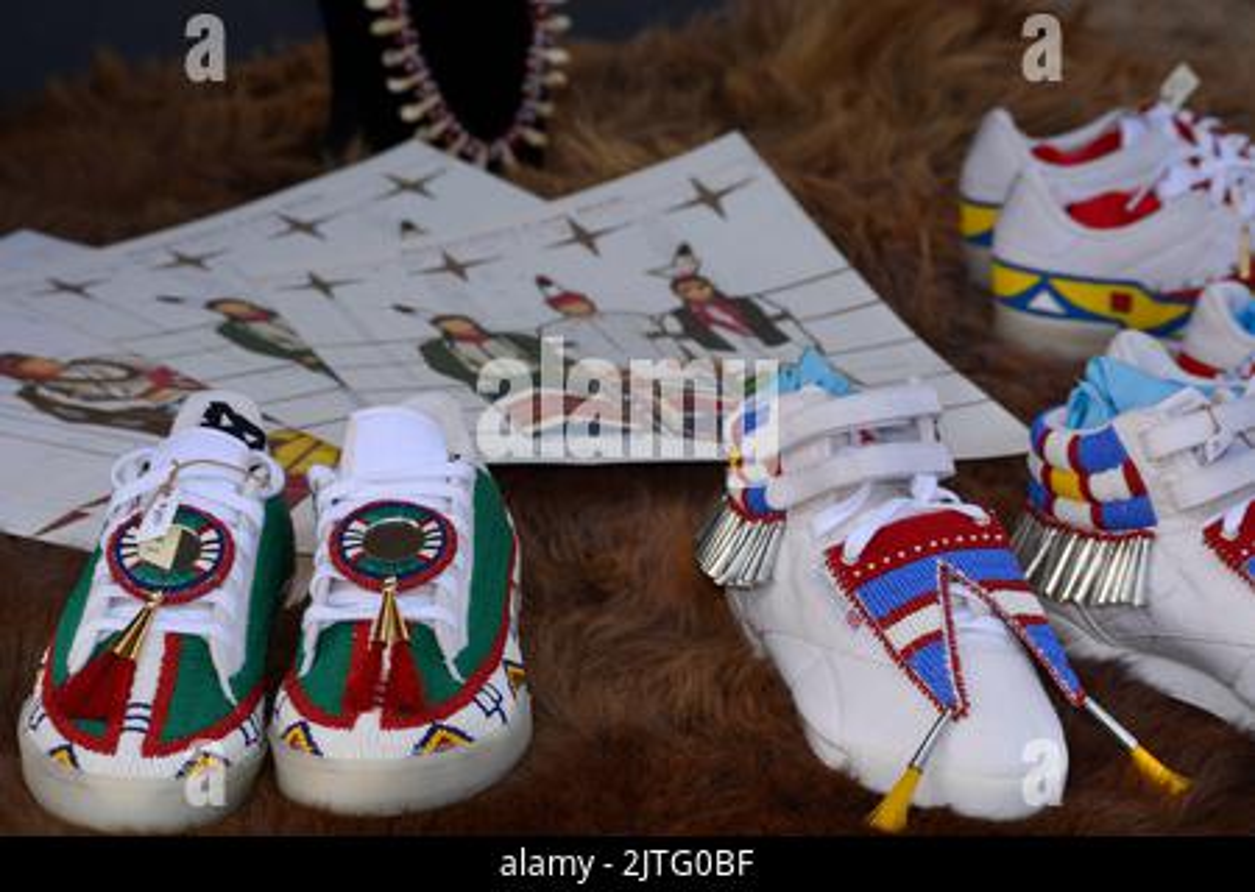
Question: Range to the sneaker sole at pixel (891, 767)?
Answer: Approx. 1.14 meters.

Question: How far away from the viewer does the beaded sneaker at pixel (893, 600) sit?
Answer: Approx. 1.18 meters.

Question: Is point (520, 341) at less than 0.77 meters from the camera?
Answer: No.

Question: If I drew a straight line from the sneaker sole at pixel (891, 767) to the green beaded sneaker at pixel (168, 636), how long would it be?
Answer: Approx. 0.31 meters.

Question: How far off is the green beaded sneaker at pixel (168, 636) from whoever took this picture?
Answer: Approx. 1.14 meters.

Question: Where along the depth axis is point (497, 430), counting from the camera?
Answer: Approx. 1.41 meters.

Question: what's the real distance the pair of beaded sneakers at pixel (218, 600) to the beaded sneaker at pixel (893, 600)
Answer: Approx. 0.30 meters.

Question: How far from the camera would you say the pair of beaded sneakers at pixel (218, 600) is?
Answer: Approx. 1.16 meters.

